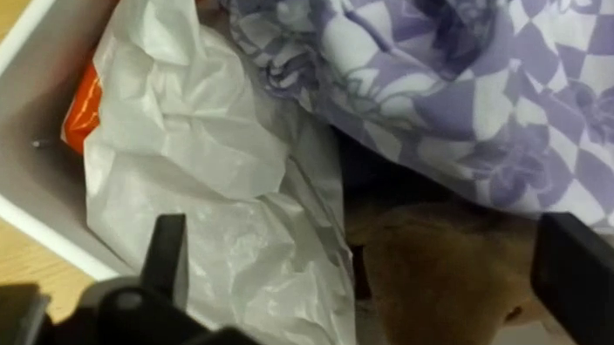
Query: Need depth of point (118, 233) from the camera.
Result: That's 8.6 inches.
Query: Work out how far point (52, 32) is from the camera's viewpoint.
Result: I'd say 8.6 inches.
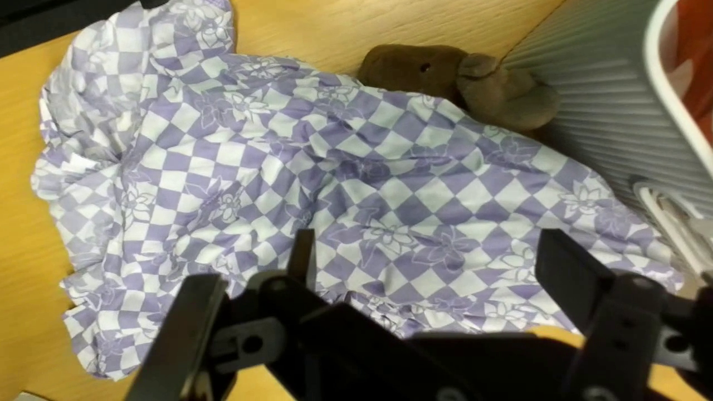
Query: Need depth of the toy moose at (417, 69) from the camera.
Result: That's 10.4 inches.
Query: Work out how far point (680, 255) is from the camera's viewpoint.
Result: I'd say 9.1 inches.
